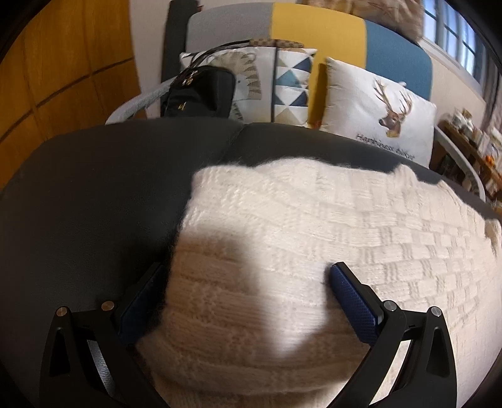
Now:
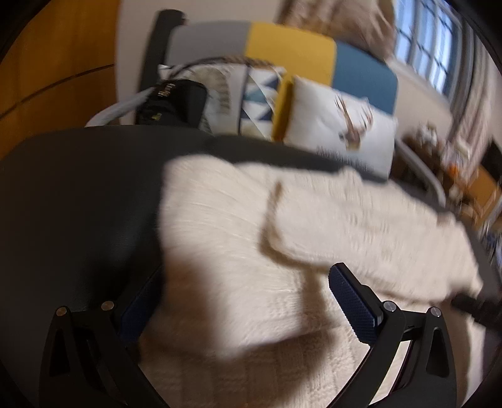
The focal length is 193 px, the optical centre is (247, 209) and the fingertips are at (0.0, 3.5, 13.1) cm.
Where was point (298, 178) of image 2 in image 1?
[353, 180]
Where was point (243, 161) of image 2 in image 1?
[282, 157]
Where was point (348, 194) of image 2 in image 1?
[406, 200]
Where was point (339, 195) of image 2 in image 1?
[398, 201]
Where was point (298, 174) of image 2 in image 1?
[353, 174]
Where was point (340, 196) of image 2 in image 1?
[399, 203]
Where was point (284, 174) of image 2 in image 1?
[332, 175]
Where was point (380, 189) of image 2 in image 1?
[436, 191]
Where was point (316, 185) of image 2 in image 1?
[374, 188]
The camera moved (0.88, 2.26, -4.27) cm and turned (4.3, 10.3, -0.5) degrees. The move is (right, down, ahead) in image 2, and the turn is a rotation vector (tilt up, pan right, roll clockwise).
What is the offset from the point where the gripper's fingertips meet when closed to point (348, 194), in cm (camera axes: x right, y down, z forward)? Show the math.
Match in image 1: (406, 200)
Lens distortion: large, but it has little effect on this depth
With the camera's turn undone = (406, 200) rotated by (-4.3, -10.3, 0.5) degrees = (355, 216)
Parallax in y = 216 - 194 = 22 px
Pixels from centre = 216 - 209 = 7 px
Depth = (focal length × move down - pixels from centre × move ahead) / parallax = (193 × 2.26 - 7 × (-4.27)) / 22 = (436.18 - (-29.89)) / 22 = 466.07 / 22 = 21.2 cm
Right of the camera ≈ 12.4 cm
Down from the camera ≈ -1.8 cm
Offset = (right, down, depth) - fingertips = (12.4, -1.8, 21.2) - (0.0, 3.5, 13.1) = (12.4, -5.3, 8.1) cm
If I closed now, would that point be between the fingertips? no
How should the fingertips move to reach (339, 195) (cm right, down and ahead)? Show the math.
Match in image 1: (398, 201)
Lens distortion: large, but it has little effect on this depth
With the camera's turn undone = (398, 201) rotated by (-4.3, -10.3, 0.5) degrees = (348, 217)
Parallax in y = 217 - 195 = 22 px
Pixels from centre = 217 - 209 = 8 px
Depth = (focal length × move down - pixels from centre × move ahead) / parallax = (193 × 2.26 - 8 × (-4.27)) / 22 = (436.18 - (-34.16)) / 22 = 470.34 / 22 = 21.4 cm
Right of the camera ≈ 11.2 cm
Down from the camera ≈ -1.7 cm
Offset = (right, down, depth) - fingertips = (11.2, -1.7, 21.4) - (0.0, 3.5, 13.1) = (11.2, -5.2, 8.3) cm
If I closed now, would that point be between the fingertips? no
